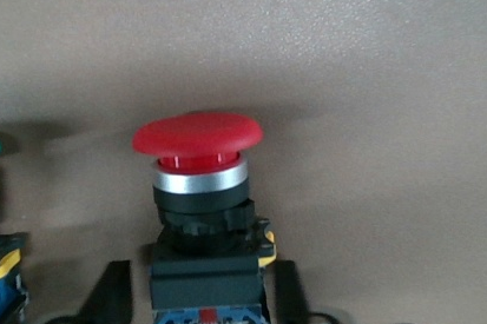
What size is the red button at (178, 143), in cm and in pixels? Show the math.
True size ~ 3.8 cm
Opposite edges: (132, 143), (257, 143)
Size in the image = 257 - 132 = 125 px
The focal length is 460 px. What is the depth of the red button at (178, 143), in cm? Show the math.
Distance = focal length * true size / size in the image = 460 * 3.8 / 125 = 14.0 cm
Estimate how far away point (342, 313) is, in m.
0.167
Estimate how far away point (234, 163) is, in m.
0.140
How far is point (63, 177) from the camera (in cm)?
16.1
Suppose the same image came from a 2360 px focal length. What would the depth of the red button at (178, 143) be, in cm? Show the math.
Distance = focal length * true size / size in the image = 2360 * 3.8 / 125 = 71.7 cm
